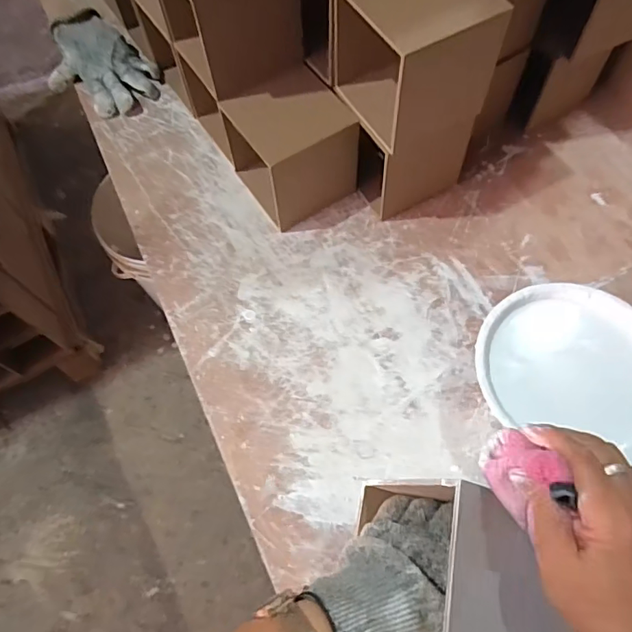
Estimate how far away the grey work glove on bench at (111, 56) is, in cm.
69.4
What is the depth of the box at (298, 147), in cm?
56.0
